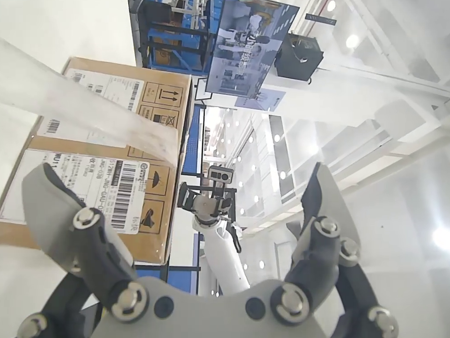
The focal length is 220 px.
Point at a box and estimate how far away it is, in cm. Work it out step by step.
Location: (133, 185)
Edges: (23, 148), (179, 174)
Size in pixels = √((179 − 23)² + (174 − 148)²) = 158 px
Real size ≈ 16.3 cm
Distance = focal length × real size ÷ size in pixels = 220 × 16.3 ÷ 158 = 22.7 cm
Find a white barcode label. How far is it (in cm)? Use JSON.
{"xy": [113, 185], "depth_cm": 21.7}
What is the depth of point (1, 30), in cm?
16.1
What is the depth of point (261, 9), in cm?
227.9
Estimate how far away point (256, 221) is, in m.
5.679
